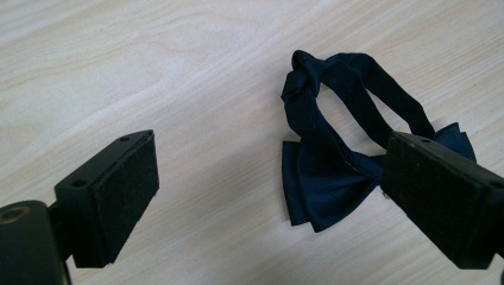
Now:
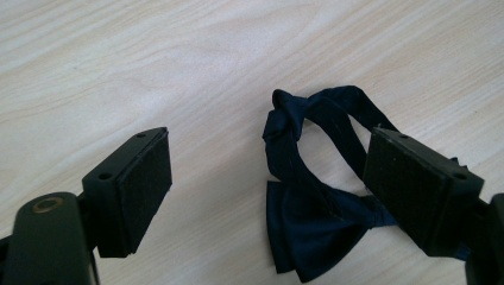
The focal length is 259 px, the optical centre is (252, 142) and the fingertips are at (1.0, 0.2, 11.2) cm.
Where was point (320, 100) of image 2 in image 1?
[336, 62]
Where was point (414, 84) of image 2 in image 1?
[419, 58]
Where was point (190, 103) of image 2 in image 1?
[211, 67]
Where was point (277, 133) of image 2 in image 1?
[296, 91]
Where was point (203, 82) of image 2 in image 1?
[224, 48]
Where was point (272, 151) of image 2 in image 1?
[291, 109]
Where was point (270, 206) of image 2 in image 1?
[285, 164]
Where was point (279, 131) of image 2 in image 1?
[298, 89]
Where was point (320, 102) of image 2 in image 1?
[336, 65]
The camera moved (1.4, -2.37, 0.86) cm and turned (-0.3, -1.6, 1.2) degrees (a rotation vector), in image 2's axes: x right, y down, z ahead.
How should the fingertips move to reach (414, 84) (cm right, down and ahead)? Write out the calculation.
Match in image 1: (419, 58)
Lens distortion: small
With the camera's turn undone = (419, 58) rotated by (0.3, 1.6, -1.2) degrees = (428, 51)
Shift in y = 51 - 84 = -33 px
Pixels from centre = 51 - 142 = -91 px
Depth = (focal length * move down - pixels from centre * move ahead) / shift = (259 * (-2.37) - (-91) * 0.86) / (-33) = (-613.83 - (-78.26)) / (-33) = -535.57 / (-33) = 16.2 cm
Right of the camera = (x - centre x) * depth / focal length = (414 - 252) * 16.2 / 259 = 10.1 cm
Down from the camera = (y - centre y) * depth / focal length = (84 - 142) * 16.2 / 259 = -3.6 cm
From the fingertips = (right, down, depth) - fingertips = (10.1, -3.6, 16.2) - (1.0, 0.2, 11.2) = (9.1, -3.8, 5.0) cm
Between the fingers? no
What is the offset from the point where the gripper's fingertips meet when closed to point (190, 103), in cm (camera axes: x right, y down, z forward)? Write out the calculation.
Match in image 1: (211, 67)
Lens distortion: small
With the camera's turn undone = (211, 67) rotated by (0.3, 1.6, -1.2) degrees = (217, 67)
Shift in y = 67 - 103 = -36 px
Pixels from centre = 67 - 142 = -75 px
Depth = (focal length * move down - pixels from centre * move ahead) / shift = (259 * (-2.37) - (-75) * 0.86) / (-36) = (-613.83 - (-64.5)) / (-36) = -549.33 / (-36) = 15.3 cm
Right of the camera = (x - centre x) * depth / focal length = (190 - 252) * 15.3 / 259 = -3.7 cm
Down from the camera = (y - centre y) * depth / focal length = (103 - 142) * 15.3 / 259 = -2.3 cm
From the fingertips = (right, down, depth) - fingertips = (-3.7, -2.3, 15.3) - (1.0, 0.2, 11.2) = (-4.7, -2.5, 4.1) cm
Between the fingers? no
